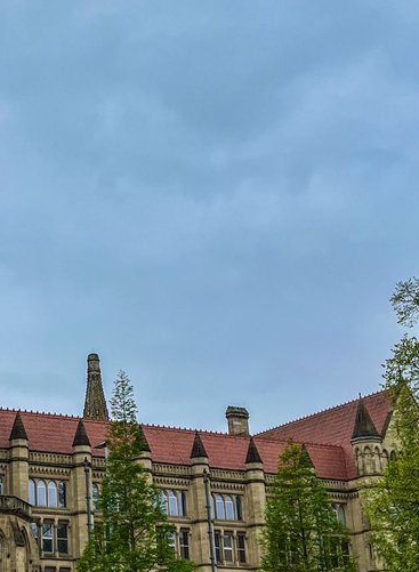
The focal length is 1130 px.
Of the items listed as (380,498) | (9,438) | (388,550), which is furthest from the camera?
(9,438)

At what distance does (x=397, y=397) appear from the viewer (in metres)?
34.8

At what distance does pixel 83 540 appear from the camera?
65.8m

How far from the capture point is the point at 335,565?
5146 cm

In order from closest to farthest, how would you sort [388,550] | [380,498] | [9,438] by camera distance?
1. [380,498]
2. [388,550]
3. [9,438]

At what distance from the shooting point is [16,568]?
59601 mm

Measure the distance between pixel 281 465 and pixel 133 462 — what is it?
34.6 feet

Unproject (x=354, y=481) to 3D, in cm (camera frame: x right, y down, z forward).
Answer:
(982, 1336, 7960)

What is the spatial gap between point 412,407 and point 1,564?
1300 inches

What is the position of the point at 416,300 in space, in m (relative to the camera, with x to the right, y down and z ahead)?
(5.84, 0.41, 33.01)

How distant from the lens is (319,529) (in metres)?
51.2

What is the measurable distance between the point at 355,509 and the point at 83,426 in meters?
20.7

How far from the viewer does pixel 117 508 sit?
4714 centimetres

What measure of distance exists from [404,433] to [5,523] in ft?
98.2

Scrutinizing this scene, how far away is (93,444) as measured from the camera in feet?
237

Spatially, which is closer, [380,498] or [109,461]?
[380,498]

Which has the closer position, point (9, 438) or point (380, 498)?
point (380, 498)

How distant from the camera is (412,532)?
36.3 m

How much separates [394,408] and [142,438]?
14580mm

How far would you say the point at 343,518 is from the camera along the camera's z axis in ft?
260

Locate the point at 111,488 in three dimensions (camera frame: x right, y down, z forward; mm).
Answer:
(-4095, 8360, 46980)

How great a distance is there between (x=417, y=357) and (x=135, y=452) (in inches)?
697
